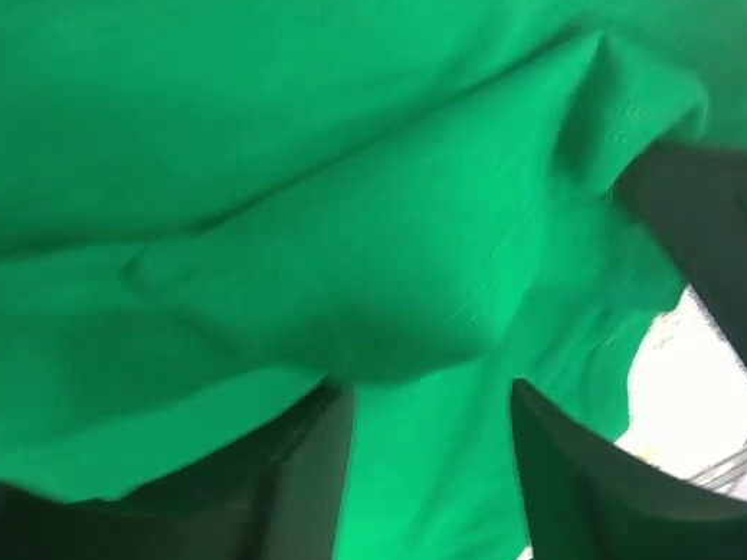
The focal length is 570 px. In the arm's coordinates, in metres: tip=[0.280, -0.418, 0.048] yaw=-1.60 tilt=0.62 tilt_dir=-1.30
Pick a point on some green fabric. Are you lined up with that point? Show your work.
Green fabric: pixel (265, 182)
Spot straight below the gripper: (378, 335)
Offset right in the picture ≈ -0.023 m
Offset up in the picture ≈ 0.054 m
Picture right, in the arm's axes = (cos(yaw), sin(yaw)) = (cos(-1.60), sin(-1.60)) = (-0.029, -1.000)
Picture up, in the arm's axes = (-sin(yaw), cos(yaw)) = (1.000, -0.029)
Move = offset right * picture right + offset up * picture up = -0.023 * (-0.029, -1.000) + 0.054 * (1.000, -0.029) = (0.055, 0.021) m
Goal = tip + move = (0.280, -0.418) + (0.055, 0.021) = (0.335, -0.397) m
Distance to move = sqrt(0.055^2 + 0.021^2) = 0.059 m
Lined up (within 0.02 m)? 0.059 >= 0.02, so no
